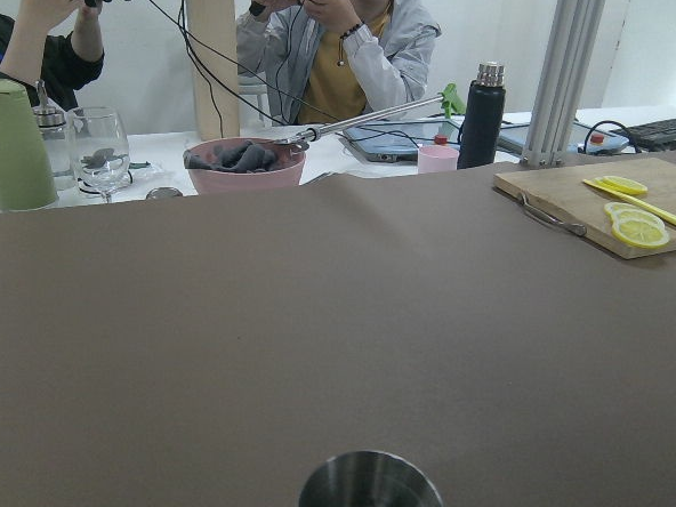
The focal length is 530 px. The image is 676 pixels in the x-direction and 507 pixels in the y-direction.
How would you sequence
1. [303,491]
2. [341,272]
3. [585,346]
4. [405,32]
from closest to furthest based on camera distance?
[303,491] < [585,346] < [341,272] < [405,32]

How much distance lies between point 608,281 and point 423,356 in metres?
0.25

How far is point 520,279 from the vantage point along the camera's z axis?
21.05 inches

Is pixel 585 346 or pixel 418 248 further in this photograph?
pixel 418 248

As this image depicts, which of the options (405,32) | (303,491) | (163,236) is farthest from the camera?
(405,32)

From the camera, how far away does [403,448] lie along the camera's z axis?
1.101 feet

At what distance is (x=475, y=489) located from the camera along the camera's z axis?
1.022 ft

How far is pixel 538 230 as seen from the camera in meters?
0.64

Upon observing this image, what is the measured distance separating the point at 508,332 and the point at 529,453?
0.13 metres

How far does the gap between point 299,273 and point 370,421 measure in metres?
0.20

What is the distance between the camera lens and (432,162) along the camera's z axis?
96.1cm

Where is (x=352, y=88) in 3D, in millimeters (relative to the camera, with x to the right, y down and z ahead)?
(42, -491, 1591)

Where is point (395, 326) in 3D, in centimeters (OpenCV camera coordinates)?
(4.9, 6.2, 45.4)

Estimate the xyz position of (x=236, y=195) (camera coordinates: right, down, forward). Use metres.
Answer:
(-0.132, -0.075, 0.692)

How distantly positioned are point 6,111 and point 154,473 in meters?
0.51

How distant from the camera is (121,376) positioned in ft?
1.25

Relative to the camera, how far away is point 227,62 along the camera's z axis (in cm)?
119.7

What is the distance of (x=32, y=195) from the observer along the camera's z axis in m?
0.66

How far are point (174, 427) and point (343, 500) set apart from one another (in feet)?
0.62

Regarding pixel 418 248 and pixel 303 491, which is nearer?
pixel 303 491

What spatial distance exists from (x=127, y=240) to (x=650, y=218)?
0.59 m

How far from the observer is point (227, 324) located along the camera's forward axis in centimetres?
44.3

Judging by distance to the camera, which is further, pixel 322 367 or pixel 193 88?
pixel 193 88
